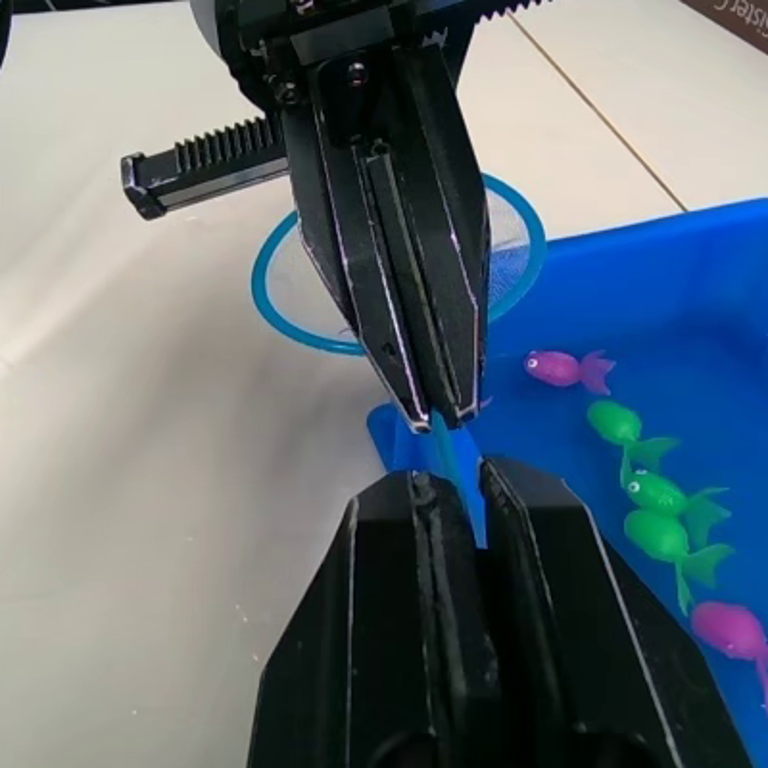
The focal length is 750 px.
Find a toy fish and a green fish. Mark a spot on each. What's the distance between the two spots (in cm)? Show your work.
Toy fish: at (649, 492), depth: about 25.7 cm
Green fish: at (657, 532), depth: about 24.5 cm
Offset in the image plane: about 1.2 cm
Depth offset = 25.7 - 24.5 = 1.2 cm
Total distance = sqrt(offset in the image plane^2 + depth offset^2) = sqrt(1.2^2 + 1.2^2) = 1.7 cm
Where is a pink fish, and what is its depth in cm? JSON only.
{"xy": [548, 367], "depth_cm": 29.0}
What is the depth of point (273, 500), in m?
0.277
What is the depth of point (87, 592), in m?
0.251
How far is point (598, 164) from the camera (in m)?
0.438
